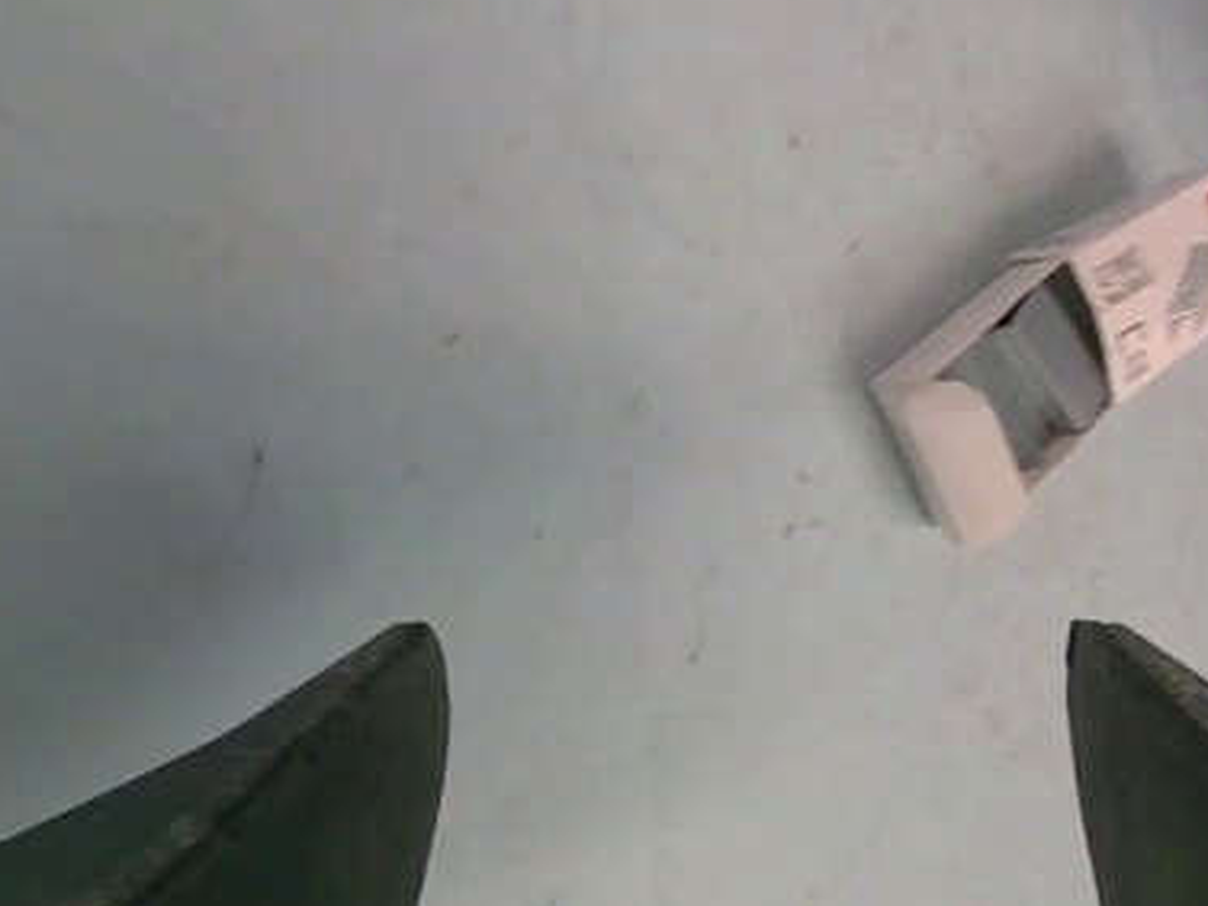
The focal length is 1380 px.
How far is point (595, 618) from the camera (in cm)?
18.6
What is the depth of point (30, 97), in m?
0.14
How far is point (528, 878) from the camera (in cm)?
17.6
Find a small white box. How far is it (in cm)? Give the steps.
Location: (1097, 310)
Opposite edges: (1011, 260), (1130, 395)
Span in the image = sqrt((1130 - 1011)^2 + (395 - 260)^2) = 180 px
True span ≈ 3.2 cm
Distance = focal length * true span / span in the image = 1380 * 3.2 / 180 = 24.5 cm
